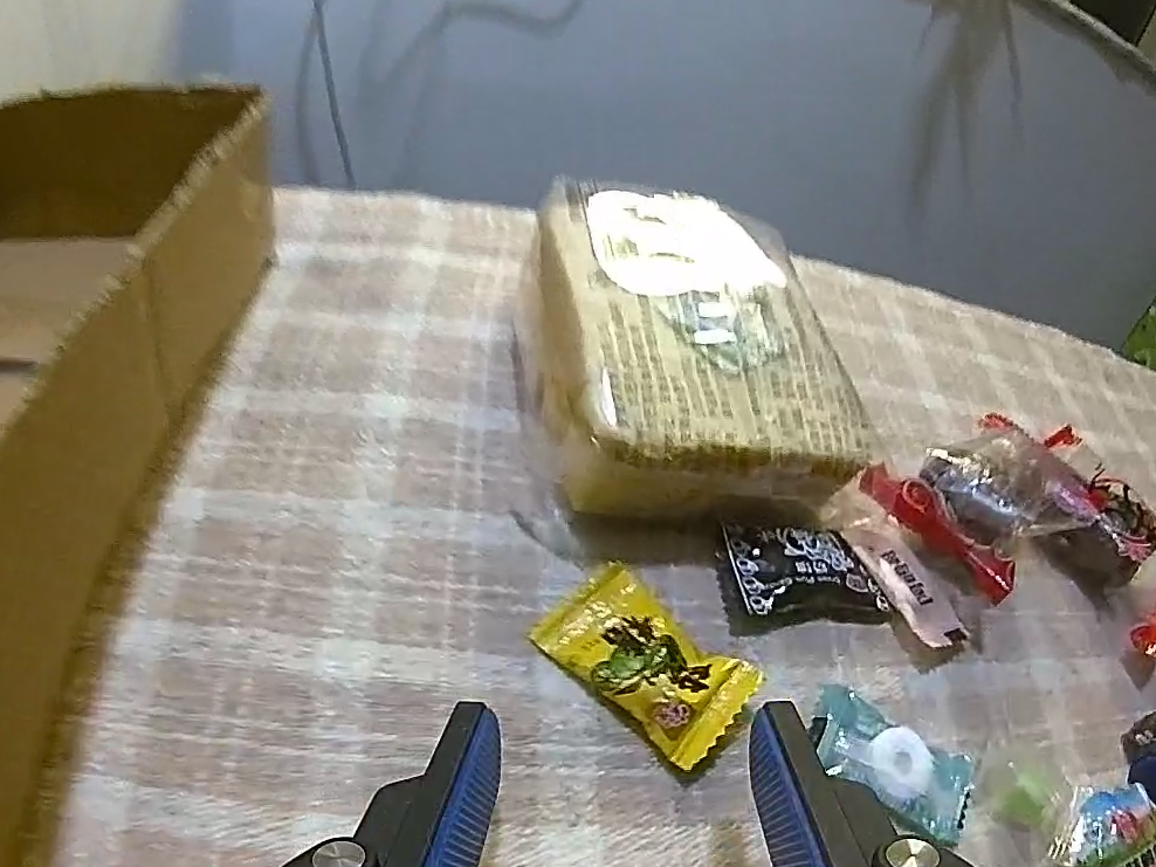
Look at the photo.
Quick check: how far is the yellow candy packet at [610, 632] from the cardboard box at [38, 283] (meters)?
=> The estimated distance from the cardboard box at [38, 283] to the yellow candy packet at [610, 632] is 0.237 m.
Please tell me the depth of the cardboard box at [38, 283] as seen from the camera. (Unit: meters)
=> The estimated depth of the cardboard box at [38, 283] from the camera is 0.183 m.
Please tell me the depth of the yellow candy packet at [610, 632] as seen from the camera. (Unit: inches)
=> From where the picture was taken, the yellow candy packet at [610, 632] is about 6.3 in away.
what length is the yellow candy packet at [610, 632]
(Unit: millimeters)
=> The longest side of the yellow candy packet at [610, 632] is approximately 46 mm.
